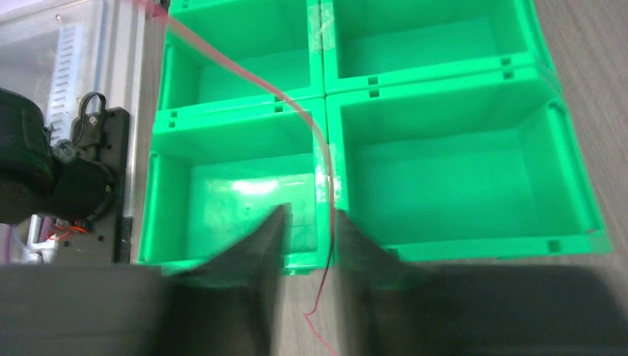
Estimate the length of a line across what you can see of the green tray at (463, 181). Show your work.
Physical span: about 11.8 cm
Edges: (455, 79), (477, 256)
Apparent span = sqrt((477 - 455)^2 + (256 - 79)^2) = 178 px
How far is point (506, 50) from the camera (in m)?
0.28
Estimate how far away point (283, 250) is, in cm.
12.5
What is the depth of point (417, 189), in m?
0.28
